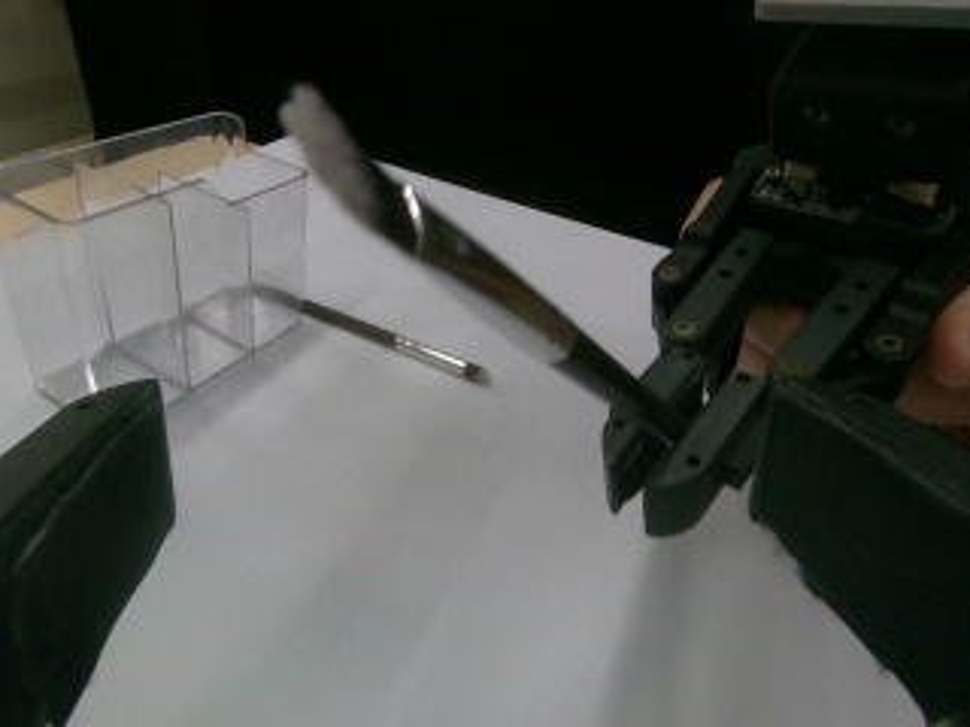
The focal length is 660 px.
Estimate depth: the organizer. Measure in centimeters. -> Approximately 24.3 centimeters.
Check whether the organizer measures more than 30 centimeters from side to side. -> Nope.
